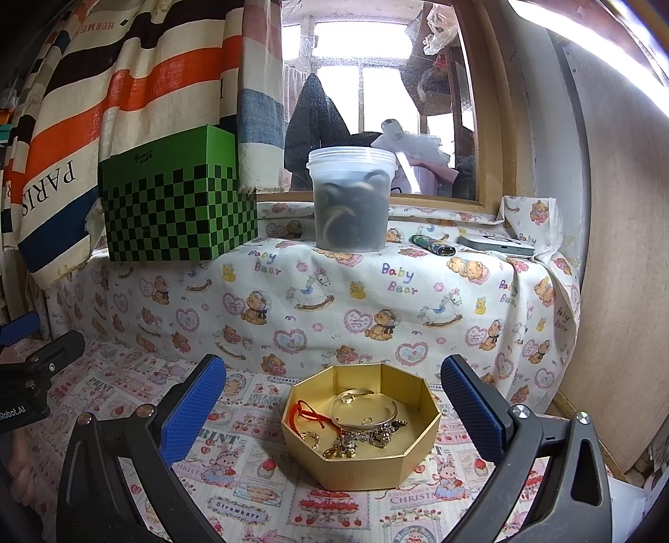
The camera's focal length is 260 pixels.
How far off is the spot at pixel 455,145 from whoever took this picture? (in centimetres)
Answer:
About 40.7 cm.
Can you tell how far the spot at pixel 293,84 is from the camera? (in centimetres)
Answer:
About 51.1 cm.
The spot at pixel 293,84 is how far from the spot at pixel 409,295? (in centimetres)
Answer:
Roughly 61.5 cm.
How far is the spot at pixel 234,173 from me, looking through this camera? (in centimetres)
Answer:
The camera is 25.3 cm from the spot at pixel 234,173.
